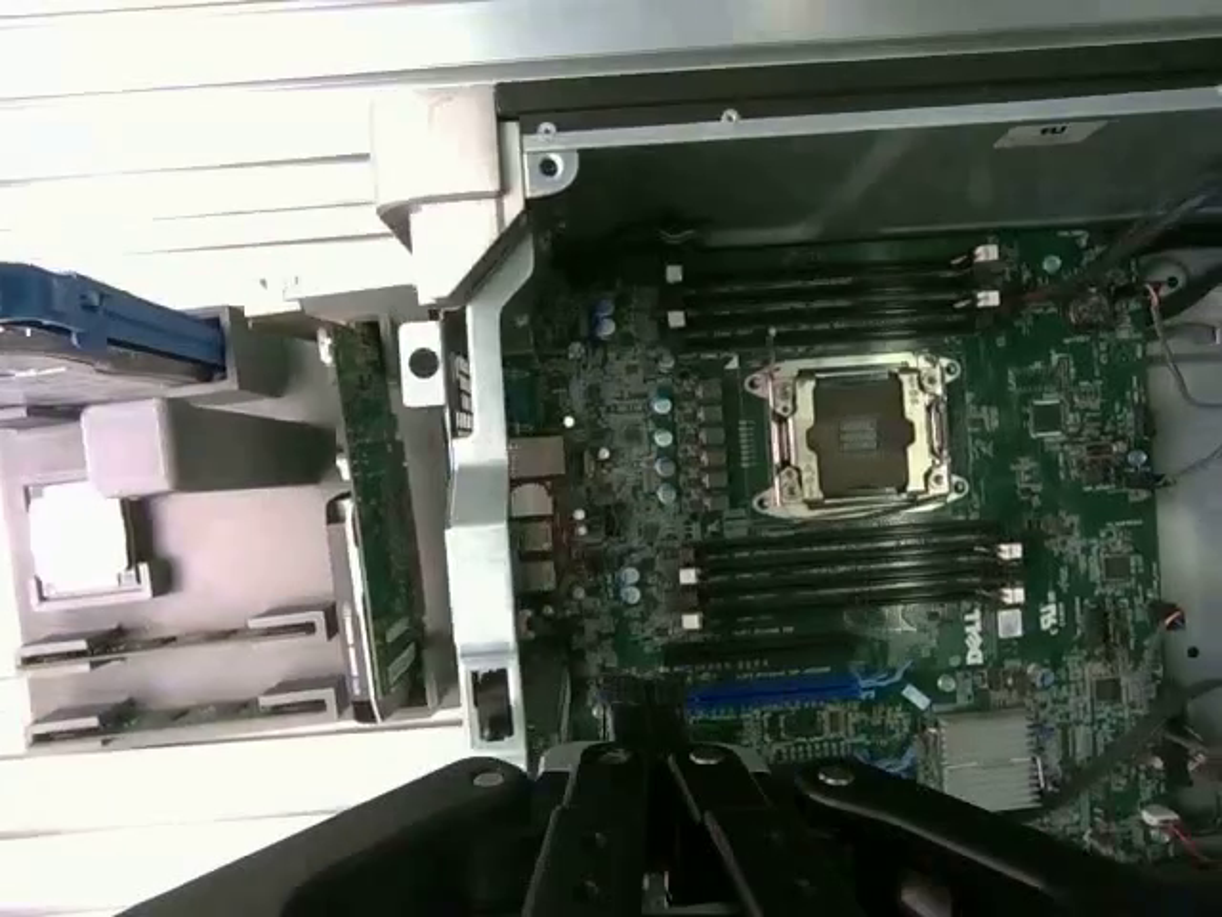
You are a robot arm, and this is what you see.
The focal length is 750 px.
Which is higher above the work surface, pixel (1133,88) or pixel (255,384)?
Of pixel (1133,88) and pixel (255,384), pixel (1133,88) is higher.
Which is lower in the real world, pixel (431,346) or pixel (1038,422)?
The one that's lower is pixel (1038,422).
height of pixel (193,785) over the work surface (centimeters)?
Relative to the work surface, the height of pixel (193,785) is 0.0 cm.
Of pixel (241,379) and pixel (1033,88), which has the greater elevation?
Of pixel (241,379) and pixel (1033,88), pixel (1033,88) is higher.
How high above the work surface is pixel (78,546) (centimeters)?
Measured up from the work surface, pixel (78,546) is at 2.1 cm.
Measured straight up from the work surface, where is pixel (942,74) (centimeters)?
Relative to the work surface, the height of pixel (942,74) is 15.1 cm.
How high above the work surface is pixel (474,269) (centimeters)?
Relative to the work surface, the height of pixel (474,269) is 15.6 cm.
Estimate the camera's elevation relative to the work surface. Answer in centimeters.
The camera is 36.5 cm above the work surface.
